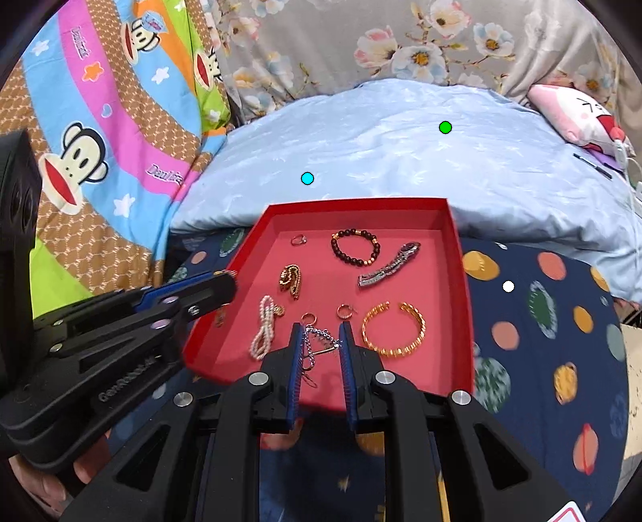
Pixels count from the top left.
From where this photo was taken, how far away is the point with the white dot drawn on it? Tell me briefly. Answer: Looks like 22 cm.
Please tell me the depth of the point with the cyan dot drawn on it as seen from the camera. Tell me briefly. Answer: Looks like 40 cm.
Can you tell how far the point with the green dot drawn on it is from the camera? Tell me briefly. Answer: It's 48 cm away.
